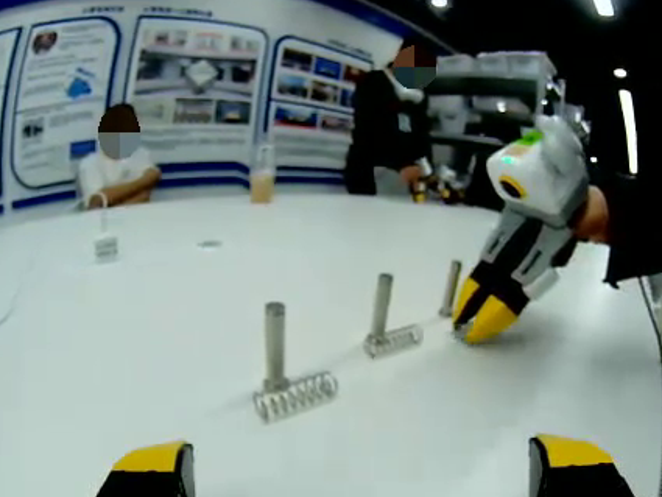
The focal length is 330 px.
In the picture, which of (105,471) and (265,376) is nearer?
(105,471)

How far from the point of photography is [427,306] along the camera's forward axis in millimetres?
346

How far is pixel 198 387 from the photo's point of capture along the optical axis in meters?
0.190

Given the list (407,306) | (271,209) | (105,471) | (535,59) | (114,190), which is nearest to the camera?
(105,471)

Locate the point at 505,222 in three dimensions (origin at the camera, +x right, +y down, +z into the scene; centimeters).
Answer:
(16.4, -2.9, 28.3)

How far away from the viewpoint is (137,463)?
0.230 ft

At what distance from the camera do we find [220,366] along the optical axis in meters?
0.214

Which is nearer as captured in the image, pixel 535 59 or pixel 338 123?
pixel 535 59

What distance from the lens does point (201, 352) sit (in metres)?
0.227

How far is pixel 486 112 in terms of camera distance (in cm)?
263.7

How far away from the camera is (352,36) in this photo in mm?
2426

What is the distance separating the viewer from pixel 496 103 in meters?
2.581

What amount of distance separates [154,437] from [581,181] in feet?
1.136

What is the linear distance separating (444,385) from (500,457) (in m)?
0.074

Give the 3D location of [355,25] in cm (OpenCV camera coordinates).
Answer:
(17.1, -195.6, 240.5)

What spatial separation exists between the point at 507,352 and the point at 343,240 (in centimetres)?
37.5

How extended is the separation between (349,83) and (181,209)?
88.72 inches

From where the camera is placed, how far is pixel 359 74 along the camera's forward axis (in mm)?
2594

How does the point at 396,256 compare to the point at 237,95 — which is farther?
the point at 237,95

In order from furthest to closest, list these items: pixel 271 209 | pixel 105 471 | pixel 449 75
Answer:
pixel 449 75 → pixel 271 209 → pixel 105 471

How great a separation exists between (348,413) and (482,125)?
2.960 m

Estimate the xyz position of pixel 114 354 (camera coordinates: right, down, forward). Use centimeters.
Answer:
(-17.1, 7.5, 20.8)

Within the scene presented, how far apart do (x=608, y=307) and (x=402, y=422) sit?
1.498ft
